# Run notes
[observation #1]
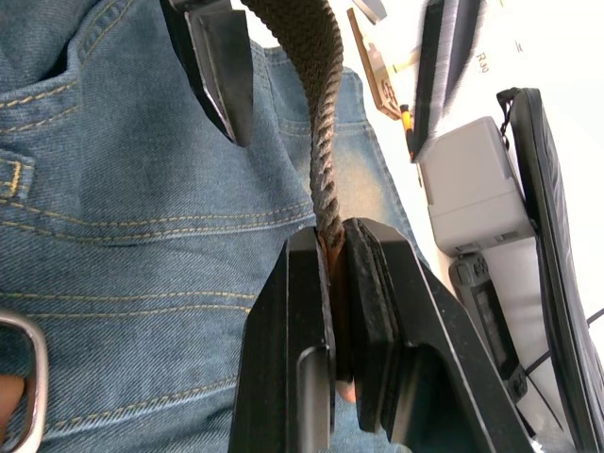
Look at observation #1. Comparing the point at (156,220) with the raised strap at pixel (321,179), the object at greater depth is the point at (156,220).
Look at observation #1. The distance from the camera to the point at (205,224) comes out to 19.2cm.
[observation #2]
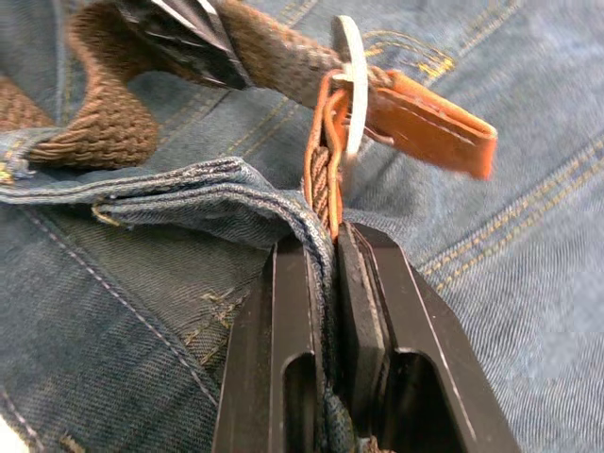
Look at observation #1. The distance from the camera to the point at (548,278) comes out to 43.6cm.
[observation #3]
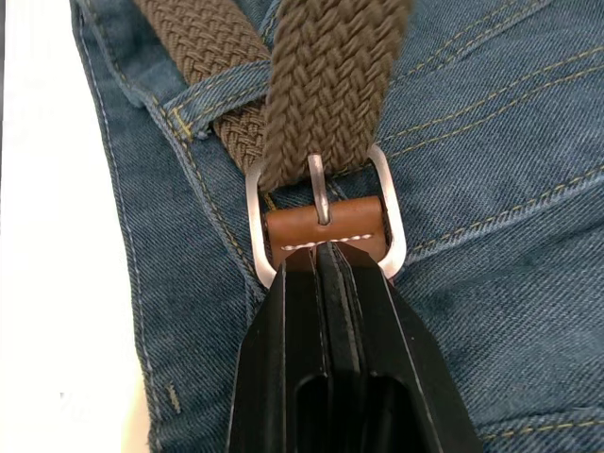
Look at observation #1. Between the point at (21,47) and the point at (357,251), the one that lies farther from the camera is the point at (21,47).
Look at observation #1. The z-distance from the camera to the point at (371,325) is 6.0cm.
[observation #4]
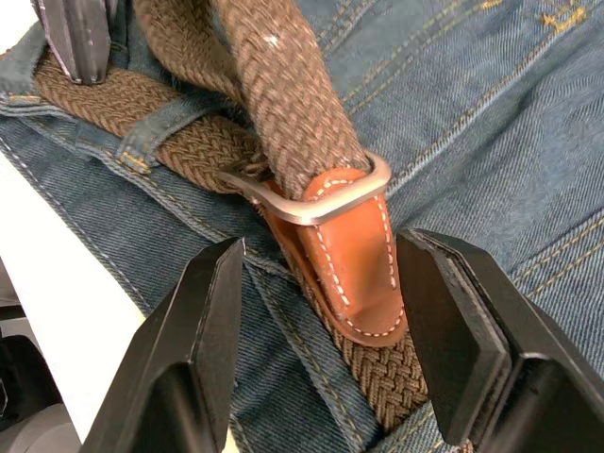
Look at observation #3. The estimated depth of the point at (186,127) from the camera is 11.7cm.
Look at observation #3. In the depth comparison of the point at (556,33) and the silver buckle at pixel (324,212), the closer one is the silver buckle at pixel (324,212).
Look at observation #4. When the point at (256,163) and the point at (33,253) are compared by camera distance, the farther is the point at (33,253).
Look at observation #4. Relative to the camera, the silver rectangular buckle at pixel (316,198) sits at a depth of 9.3cm.
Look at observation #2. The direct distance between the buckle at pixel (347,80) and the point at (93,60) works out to 9.1cm.
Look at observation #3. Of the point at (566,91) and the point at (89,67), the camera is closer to the point at (566,91).
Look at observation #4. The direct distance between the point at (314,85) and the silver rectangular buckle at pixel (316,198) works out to 3.1cm.
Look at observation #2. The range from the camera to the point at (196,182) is 8.4cm.
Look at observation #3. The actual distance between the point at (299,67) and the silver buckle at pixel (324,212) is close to 3.6cm.
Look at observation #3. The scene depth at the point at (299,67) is 8.3cm.
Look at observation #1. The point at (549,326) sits 42.8cm from the camera.
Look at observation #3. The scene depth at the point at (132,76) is 13.8cm.
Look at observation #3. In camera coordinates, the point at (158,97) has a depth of 12.5cm.
